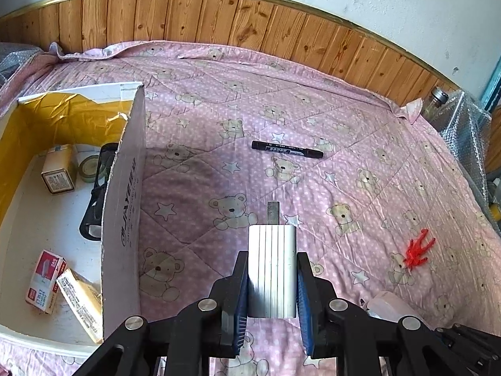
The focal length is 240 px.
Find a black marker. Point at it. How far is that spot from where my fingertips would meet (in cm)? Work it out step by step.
Where the fingertips would meet: at (271, 259), depth ≈ 13.1 cm
Black marker: at (264, 146), depth ≈ 41.4 cm
Forward = object depth - fingertip depth = 41.4 - 13.1 = 28.3 cm
Right of the fingertips ≈ -1.3 cm
Down from the fingertips ≈ -12.1 cm
Distance = √(forward² + right² + down²) = √(28.3² + (-1.3)² + (-12.1)²) = 30.8 cm
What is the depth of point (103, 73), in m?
0.422
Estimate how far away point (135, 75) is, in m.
0.450
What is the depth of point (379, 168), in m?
0.491
